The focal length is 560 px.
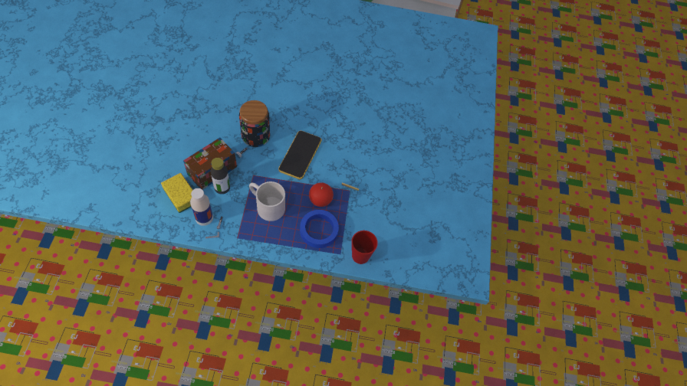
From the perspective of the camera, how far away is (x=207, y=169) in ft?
4.904

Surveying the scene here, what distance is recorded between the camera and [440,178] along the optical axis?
1.632 metres

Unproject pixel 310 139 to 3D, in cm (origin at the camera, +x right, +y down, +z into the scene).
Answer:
(-9.6, -15.7, 165.2)

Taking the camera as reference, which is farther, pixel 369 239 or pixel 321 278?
pixel 321 278

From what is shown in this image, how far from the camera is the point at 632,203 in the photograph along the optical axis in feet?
7.782

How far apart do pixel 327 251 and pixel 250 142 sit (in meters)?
0.396

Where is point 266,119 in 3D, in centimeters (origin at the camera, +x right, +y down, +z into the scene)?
(-21.4, -20.6, 155.4)

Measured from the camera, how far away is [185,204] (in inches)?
58.50

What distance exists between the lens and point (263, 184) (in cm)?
147.9

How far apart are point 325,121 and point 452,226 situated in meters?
0.496

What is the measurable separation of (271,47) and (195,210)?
67.6 cm

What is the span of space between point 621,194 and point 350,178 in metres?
1.408

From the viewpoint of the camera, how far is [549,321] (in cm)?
207.6

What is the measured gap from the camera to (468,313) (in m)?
2.064

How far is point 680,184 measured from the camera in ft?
8.011

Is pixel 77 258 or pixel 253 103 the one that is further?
pixel 77 258

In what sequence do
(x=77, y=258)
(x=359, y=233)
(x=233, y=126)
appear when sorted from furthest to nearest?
1. (x=77, y=258)
2. (x=233, y=126)
3. (x=359, y=233)
